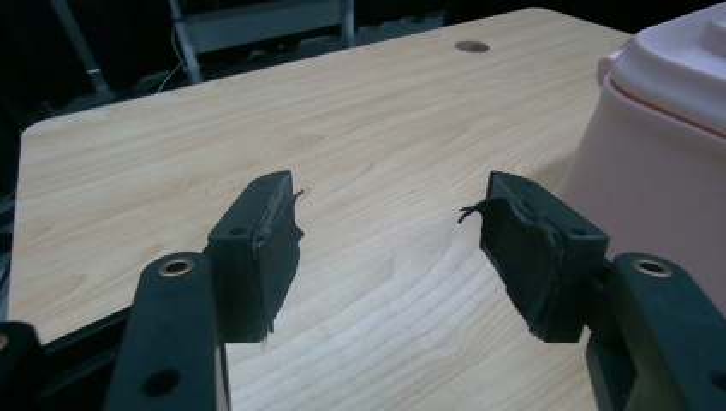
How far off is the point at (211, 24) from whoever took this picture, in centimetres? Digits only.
149.8
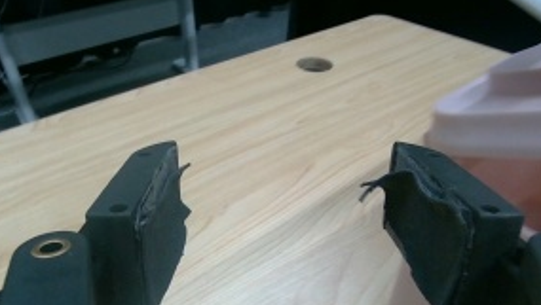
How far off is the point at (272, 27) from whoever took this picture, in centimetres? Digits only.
252.0
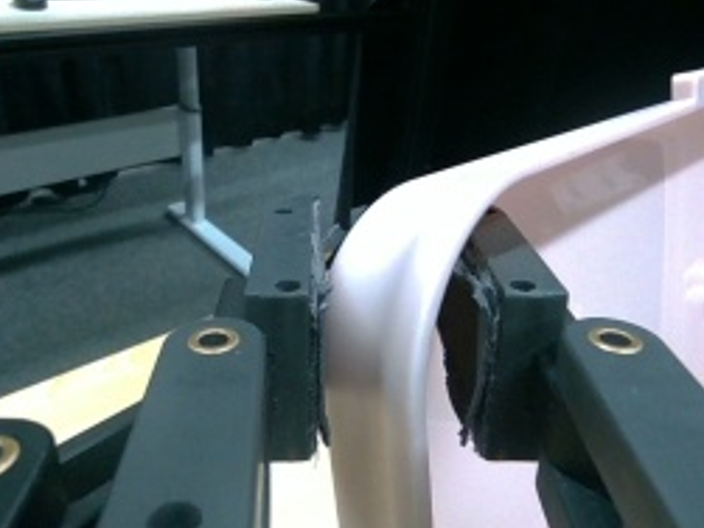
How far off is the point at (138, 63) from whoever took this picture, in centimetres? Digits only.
192.9
